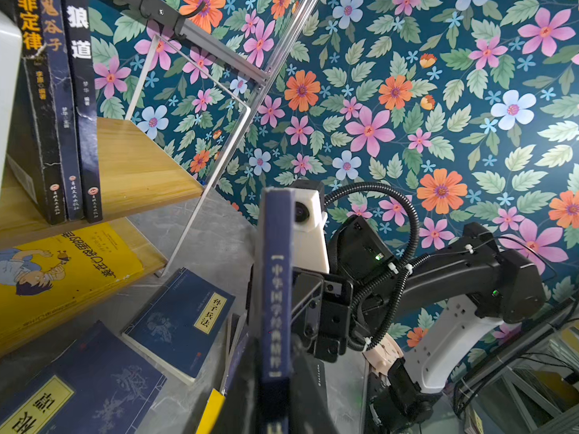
**Before grasping the navy book at (173, 331), should you move the gripper right? (Y/N)**
N.

**Would the navy book at (173, 331) remain out ahead of the end effector after it moves 45 centimeters forward? (Y/N)**
N.

